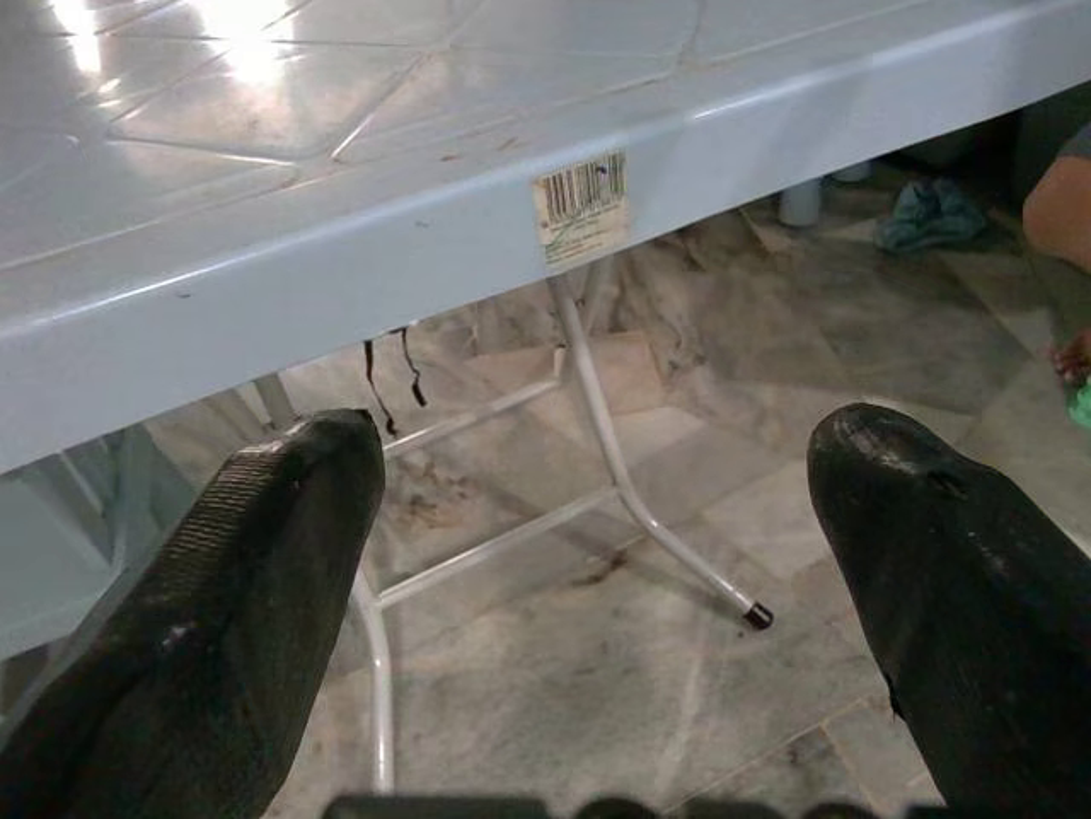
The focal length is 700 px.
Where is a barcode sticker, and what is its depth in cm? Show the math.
Location: (578, 205)
Opposite edges: (572, 166), (598, 256)
Size in pixels = sqrt((598 - 572)**2 + (256 - 166)**2) = 94 px
Real size ~ 3.0 cm
Distance from the camera = focal length * real size / size in pixels = 700 * 3.0 / 94 = 22.3 cm
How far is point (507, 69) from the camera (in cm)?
27.5
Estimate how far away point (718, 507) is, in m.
1.023
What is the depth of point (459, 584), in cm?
99.3
